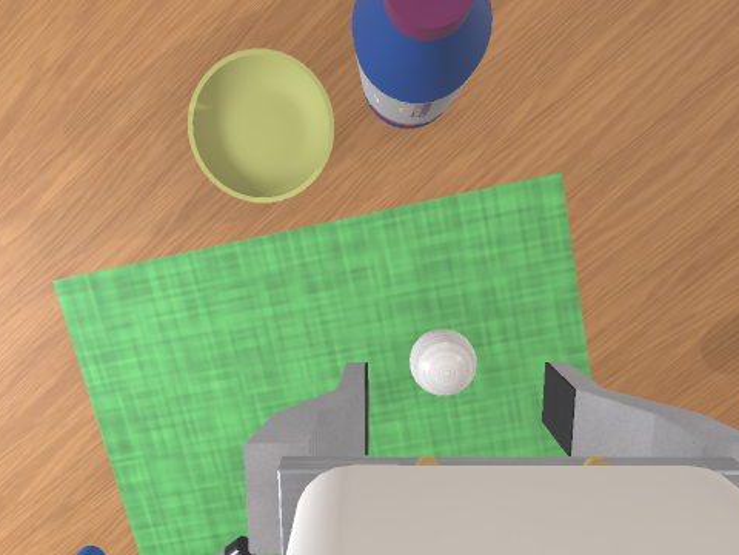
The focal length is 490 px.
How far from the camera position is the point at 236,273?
31.2 centimetres

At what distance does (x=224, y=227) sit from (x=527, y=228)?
0.189 metres

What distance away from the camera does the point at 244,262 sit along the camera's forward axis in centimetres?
31.1

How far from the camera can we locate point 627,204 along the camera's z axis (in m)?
0.298

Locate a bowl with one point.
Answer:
(260, 125)

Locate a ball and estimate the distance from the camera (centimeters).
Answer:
[442,363], 27.7 centimeters

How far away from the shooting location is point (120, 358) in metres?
0.324

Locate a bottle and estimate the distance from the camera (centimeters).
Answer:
[417,54], 17.6 centimeters

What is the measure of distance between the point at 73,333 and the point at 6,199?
95mm

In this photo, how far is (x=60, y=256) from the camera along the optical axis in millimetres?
314

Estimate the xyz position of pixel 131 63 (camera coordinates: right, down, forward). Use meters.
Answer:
(-0.144, -0.129, 0.292)

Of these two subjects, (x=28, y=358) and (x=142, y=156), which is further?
(x=28, y=358)

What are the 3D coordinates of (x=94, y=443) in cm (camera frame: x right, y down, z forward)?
(-19.1, 11.5, 33.6)

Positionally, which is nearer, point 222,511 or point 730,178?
point 730,178

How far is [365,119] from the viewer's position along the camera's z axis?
294 mm

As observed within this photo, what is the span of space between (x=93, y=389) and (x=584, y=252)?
33.4cm

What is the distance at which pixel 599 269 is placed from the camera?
30.5cm

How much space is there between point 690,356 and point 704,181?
4.28 inches

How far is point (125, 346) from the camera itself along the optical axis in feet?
1.059
